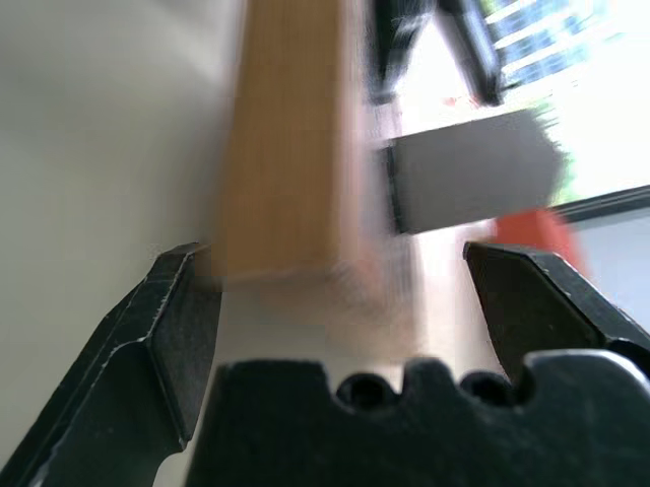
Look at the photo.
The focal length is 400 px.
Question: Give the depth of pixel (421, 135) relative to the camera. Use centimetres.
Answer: 16.8 centimetres

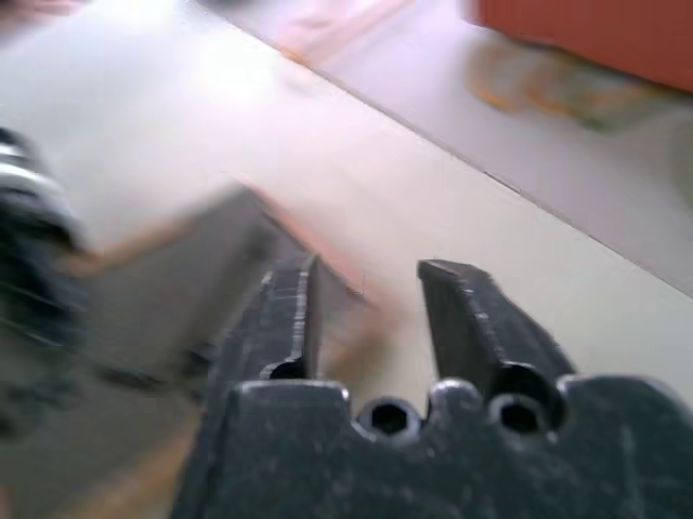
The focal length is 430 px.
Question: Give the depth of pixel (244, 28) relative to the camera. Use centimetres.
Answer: 38.3 centimetres

